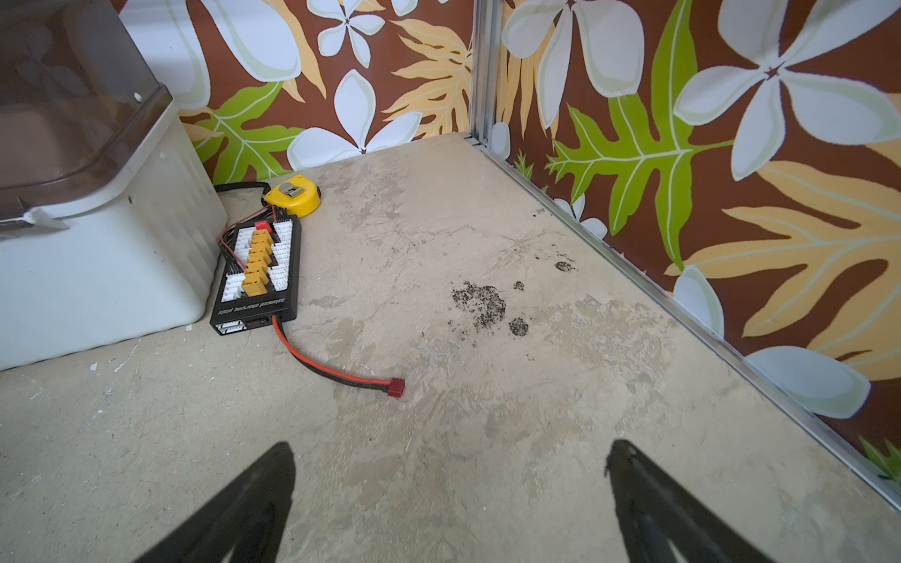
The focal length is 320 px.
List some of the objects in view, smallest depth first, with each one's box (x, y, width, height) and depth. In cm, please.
1. white plastic storage container: [0, 103, 226, 266]; 23.0 cm
2. black parallel charging board: [210, 209, 91, 126]; 28.7 cm
3. yellow tape measure: [263, 175, 58, 42]; 39.4 cm

